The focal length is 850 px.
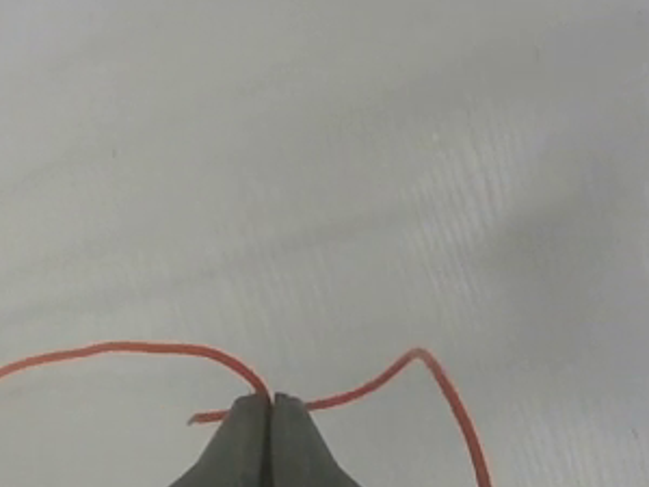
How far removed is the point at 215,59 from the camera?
0.32 m

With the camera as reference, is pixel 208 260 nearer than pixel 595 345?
No

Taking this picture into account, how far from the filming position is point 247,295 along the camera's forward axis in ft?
1.08

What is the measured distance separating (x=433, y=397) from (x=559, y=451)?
47 millimetres

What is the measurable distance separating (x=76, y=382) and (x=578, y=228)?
0.21m

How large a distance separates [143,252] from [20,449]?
4.55 inches

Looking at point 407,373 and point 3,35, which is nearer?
point 407,373

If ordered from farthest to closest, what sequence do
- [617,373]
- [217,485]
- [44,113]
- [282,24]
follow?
[44,113]
[282,24]
[617,373]
[217,485]

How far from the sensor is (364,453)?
32.0cm

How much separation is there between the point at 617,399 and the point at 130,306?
190 mm

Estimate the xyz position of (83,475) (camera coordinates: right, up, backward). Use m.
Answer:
(-0.107, -0.103, -0.362)

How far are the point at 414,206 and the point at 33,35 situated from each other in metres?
0.17

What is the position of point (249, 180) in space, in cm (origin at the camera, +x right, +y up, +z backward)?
(-2.9, 2.3, -32.3)

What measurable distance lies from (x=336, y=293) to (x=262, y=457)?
20.7cm

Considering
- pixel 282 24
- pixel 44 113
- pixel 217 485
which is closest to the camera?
pixel 217 485

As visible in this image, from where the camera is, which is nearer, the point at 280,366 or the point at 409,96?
the point at 409,96

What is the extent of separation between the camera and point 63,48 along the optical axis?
0.34 metres

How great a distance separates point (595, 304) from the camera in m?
0.29

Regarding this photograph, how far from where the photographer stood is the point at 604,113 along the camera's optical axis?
28.3 cm

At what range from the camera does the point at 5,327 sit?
367mm

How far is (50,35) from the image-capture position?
13.57 inches

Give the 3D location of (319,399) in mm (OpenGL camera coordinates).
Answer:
(-2, -60, -323)

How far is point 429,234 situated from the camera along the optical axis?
304mm
